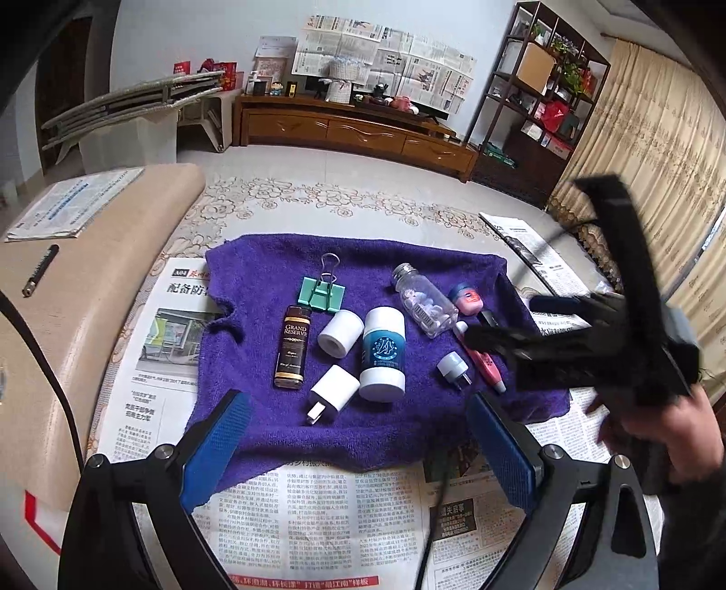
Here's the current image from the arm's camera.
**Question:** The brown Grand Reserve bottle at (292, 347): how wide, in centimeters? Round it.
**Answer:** 2 cm

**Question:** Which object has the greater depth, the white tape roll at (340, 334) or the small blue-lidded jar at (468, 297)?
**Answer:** The small blue-lidded jar

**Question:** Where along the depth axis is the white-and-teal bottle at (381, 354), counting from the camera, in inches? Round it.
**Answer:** 8 in

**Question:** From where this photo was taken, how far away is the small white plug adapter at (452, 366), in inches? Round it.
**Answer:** 9 in

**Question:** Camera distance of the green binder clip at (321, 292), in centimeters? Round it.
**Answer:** 27 cm

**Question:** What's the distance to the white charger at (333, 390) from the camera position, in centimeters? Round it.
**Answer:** 19 cm

